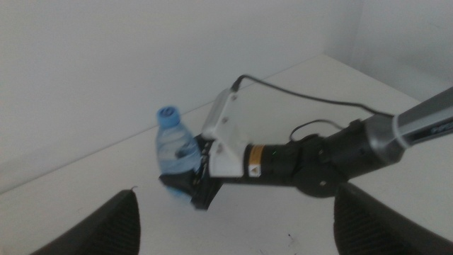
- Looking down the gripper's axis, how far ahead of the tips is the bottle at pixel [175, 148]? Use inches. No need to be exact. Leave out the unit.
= 12
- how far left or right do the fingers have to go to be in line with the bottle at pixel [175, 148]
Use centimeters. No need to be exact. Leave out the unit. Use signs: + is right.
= -7
